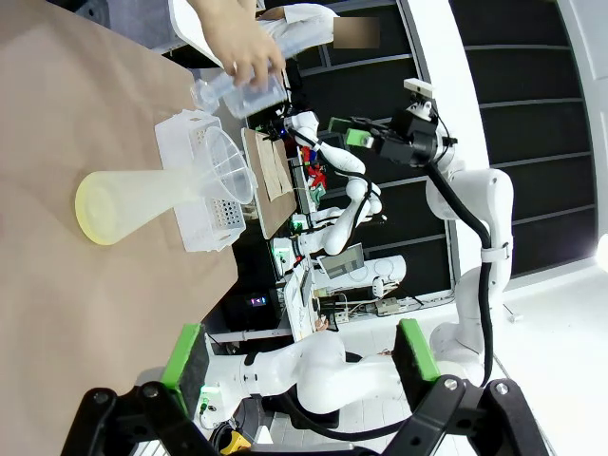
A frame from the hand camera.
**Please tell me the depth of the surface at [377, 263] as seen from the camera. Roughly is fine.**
402 centimetres

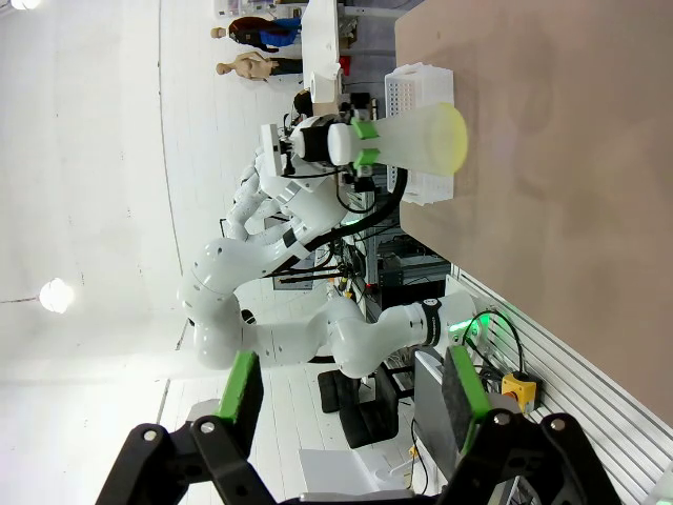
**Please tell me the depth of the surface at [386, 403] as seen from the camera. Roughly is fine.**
264 centimetres

